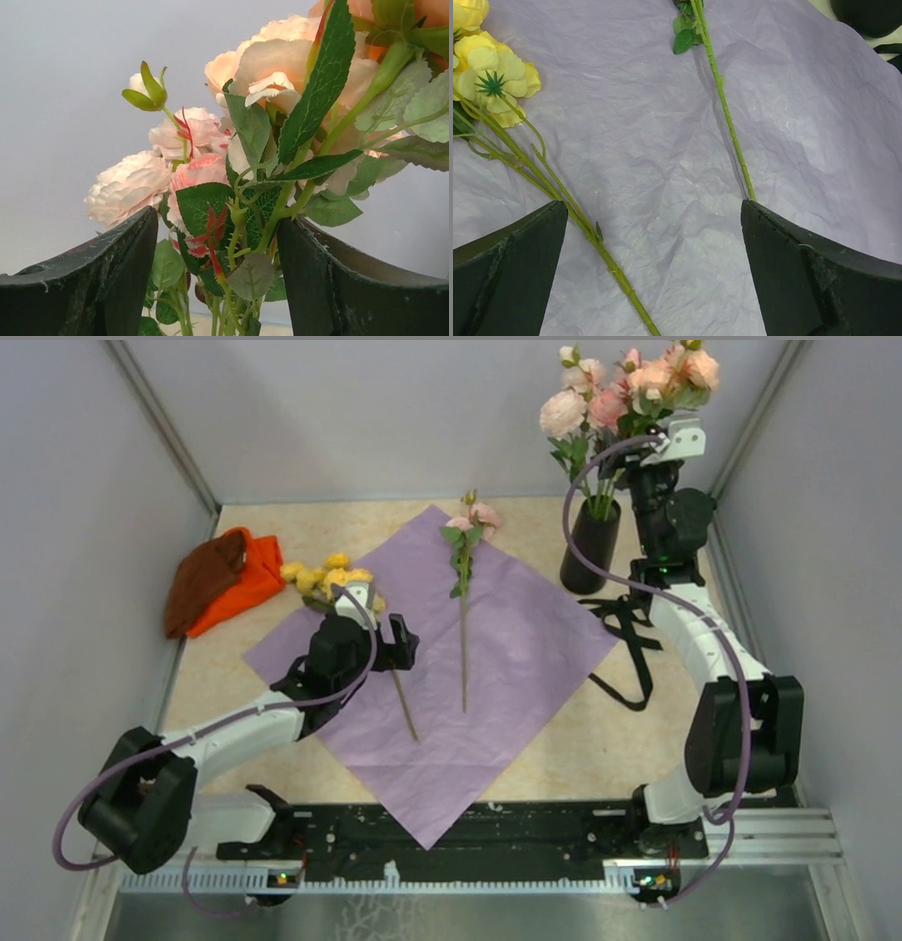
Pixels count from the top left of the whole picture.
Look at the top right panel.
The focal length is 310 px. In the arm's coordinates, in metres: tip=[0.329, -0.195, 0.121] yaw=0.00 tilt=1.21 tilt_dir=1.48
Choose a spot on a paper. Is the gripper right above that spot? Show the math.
Paper: at (645, 127)
Where the gripper would land: (622, 234)
Error right in the image ≈ 0.016 m
Error up in the image ≈ 0.095 m
Image right, in the arm's axes = (cos(yaw), sin(yaw)) = (cos(0.00), sin(0.00)) = (1.000, 0.000)
Image up, in the arm's axes = (-sin(yaw), cos(yaw)) = (0.000, 1.000)
Move = error right × image right + error up × image up = 0.016 × (1.000, 0.000) + 0.095 × (0.000, 1.000) = (0.016, 0.095) m
Goal = tip + move = (0.329, -0.195) + (0.016, 0.095) = (0.345, -0.100) m
Length of the move = √(0.016² + 0.095²) = 0.096 m
Lined up (within 0.02 m)? 0.096 ≥ 0.02, so no
